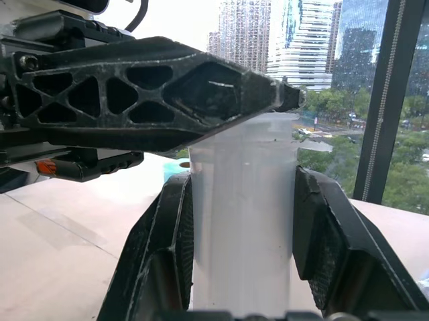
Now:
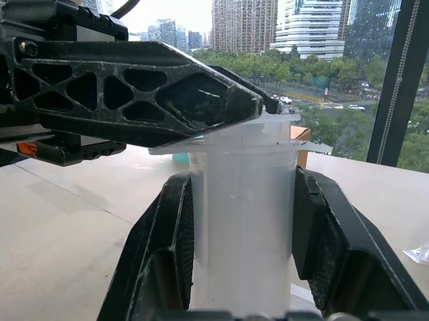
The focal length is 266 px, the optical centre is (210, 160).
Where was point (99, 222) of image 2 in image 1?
[88, 258]
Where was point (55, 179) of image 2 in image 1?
[46, 210]
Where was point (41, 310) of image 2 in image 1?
out of view
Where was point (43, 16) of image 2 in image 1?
moved
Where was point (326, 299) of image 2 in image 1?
on the gripper
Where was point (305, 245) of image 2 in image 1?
on the gripper
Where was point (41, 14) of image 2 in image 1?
moved
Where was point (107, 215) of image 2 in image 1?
[97, 251]
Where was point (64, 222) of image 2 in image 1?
[53, 257]
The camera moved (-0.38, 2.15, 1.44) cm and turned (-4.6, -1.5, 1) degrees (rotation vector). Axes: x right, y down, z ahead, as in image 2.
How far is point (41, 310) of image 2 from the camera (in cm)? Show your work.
Same point in image 1: out of view, so can't triangulate
Estimated depth ≈ 21.6 cm
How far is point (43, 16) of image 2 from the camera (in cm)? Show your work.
Same point in image 1: it moved, so can't triangulate
Estimated depth ≈ 8.4 cm
